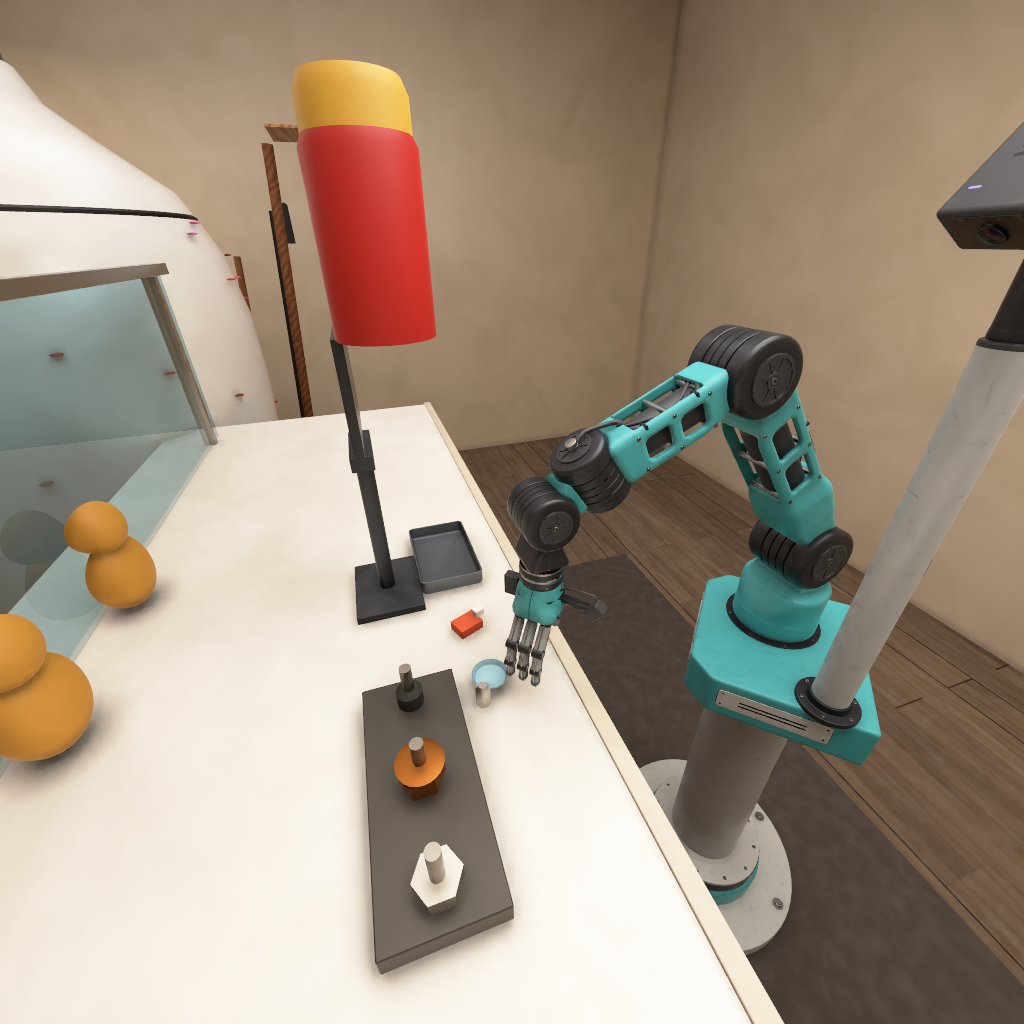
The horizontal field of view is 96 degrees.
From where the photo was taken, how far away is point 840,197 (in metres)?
2.195

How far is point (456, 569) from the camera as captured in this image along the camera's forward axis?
930mm

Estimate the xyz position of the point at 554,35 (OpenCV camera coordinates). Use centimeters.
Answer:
(26.0, -291.6, 278.2)

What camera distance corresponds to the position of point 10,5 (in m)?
2.124

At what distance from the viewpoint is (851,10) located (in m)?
2.018

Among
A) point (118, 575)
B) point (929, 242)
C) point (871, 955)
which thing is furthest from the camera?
point (929, 242)

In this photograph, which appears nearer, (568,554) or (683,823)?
(683,823)

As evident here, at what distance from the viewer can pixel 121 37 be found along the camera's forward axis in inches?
89.37

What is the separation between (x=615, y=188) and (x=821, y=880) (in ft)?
12.926

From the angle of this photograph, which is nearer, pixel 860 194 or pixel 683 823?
pixel 683 823

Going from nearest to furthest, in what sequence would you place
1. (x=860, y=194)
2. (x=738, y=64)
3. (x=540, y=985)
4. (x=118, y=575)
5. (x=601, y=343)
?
(x=540, y=985) < (x=118, y=575) < (x=860, y=194) < (x=738, y=64) < (x=601, y=343)

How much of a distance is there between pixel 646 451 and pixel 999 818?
187.7 cm

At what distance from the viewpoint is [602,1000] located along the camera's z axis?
401 mm

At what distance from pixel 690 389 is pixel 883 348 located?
2287 mm

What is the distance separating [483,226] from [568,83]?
980mm

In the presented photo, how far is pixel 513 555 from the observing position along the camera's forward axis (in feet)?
3.166

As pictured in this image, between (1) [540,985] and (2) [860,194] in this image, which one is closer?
(1) [540,985]

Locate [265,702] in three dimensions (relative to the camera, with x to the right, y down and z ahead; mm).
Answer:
(-363, 280, 669)

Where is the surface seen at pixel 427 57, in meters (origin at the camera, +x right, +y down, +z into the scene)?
(-0.493, -2.652, 2.653)

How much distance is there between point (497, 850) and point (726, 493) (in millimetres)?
3141

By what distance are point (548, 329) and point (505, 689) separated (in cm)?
344.5

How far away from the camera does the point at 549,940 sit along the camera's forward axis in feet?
1.432

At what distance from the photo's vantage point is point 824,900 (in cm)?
121.7
